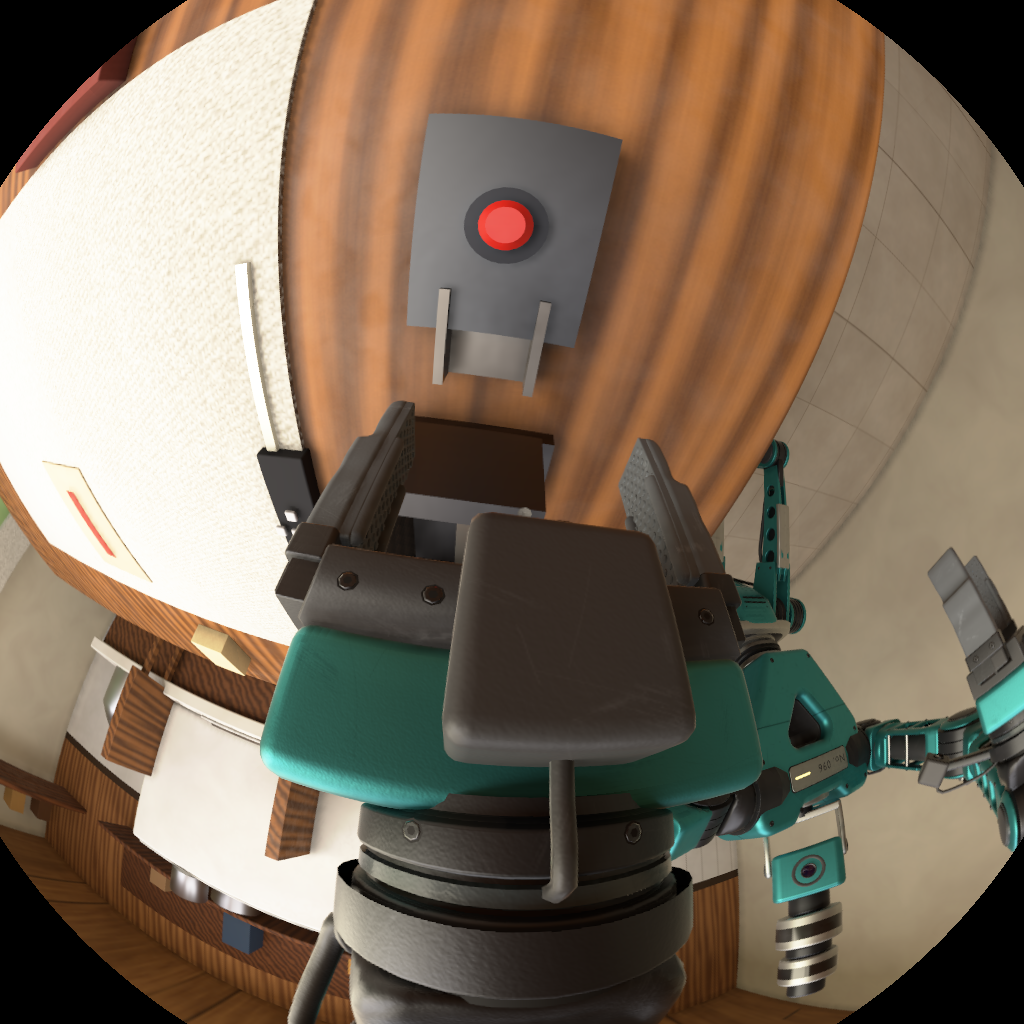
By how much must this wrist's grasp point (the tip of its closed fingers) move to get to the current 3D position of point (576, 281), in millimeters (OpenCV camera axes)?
(30, -97, 15)

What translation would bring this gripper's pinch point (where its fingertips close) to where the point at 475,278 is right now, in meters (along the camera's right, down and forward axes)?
(-0.025, -0.099, 0.016)

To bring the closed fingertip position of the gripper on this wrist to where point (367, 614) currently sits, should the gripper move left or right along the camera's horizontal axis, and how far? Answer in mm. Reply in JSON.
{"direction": "left", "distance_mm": 32}

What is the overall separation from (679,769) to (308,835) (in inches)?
62.60

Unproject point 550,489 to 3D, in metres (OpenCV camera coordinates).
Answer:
(0.032, -0.019, 0.303)

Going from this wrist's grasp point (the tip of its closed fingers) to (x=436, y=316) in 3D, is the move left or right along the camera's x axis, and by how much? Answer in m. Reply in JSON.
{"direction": "left", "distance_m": 0.049}

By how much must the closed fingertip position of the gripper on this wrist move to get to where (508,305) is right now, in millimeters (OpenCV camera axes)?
(-7, -87, 27)

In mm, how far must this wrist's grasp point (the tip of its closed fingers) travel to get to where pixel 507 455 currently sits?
75

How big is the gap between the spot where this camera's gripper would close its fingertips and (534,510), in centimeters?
5.1

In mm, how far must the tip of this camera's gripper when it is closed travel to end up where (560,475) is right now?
141

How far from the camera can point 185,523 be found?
13.69 inches

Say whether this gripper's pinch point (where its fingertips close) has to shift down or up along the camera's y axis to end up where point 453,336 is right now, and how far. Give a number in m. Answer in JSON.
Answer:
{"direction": "up", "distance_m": 0.082}

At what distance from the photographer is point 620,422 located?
0.840 ft

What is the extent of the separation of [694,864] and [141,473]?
9.445ft

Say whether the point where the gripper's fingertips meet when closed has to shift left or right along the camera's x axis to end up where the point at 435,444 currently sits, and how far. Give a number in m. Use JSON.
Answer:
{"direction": "left", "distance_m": 0.054}

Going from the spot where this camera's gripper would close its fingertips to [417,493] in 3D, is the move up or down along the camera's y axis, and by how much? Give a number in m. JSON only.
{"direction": "down", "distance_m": 0.019}

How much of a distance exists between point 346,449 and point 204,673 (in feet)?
5.728

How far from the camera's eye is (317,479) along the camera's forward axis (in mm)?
302

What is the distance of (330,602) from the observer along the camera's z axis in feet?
0.207

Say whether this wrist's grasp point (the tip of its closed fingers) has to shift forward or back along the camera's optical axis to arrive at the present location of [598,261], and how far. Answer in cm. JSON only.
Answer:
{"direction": "forward", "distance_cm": 2.3}
